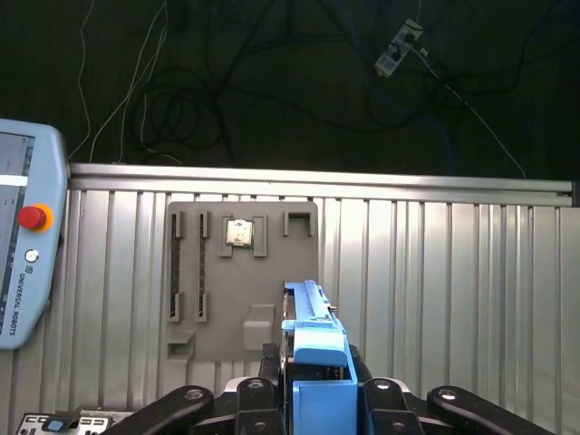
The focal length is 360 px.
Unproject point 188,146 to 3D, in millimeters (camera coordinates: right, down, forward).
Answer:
(-375, -281, 1324)

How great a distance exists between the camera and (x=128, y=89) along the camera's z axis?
1.334 metres

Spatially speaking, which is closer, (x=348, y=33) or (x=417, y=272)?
(x=417, y=272)

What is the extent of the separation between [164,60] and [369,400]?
58.12 inches

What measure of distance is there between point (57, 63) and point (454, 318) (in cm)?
157.6

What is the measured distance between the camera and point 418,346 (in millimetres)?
495

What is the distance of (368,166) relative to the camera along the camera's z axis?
52.25 inches

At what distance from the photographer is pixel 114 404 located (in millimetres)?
481

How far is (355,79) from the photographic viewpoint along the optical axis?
1326 mm

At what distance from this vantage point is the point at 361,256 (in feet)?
1.636

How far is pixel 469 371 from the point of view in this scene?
495 mm

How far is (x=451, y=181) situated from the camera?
0.503 metres

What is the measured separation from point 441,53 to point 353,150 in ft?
1.640

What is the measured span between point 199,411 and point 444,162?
55.16 inches

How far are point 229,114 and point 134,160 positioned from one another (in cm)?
39.3

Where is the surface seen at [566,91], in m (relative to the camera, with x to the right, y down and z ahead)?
(1.052, -0.499, 1.348)

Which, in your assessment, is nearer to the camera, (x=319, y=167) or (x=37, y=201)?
(x=37, y=201)

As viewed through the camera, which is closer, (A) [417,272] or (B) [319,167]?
(A) [417,272]

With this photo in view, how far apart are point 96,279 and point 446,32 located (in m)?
1.439

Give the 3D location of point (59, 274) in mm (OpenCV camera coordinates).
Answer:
(-317, 71, 488)

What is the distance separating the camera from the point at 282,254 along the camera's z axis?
1.601 feet
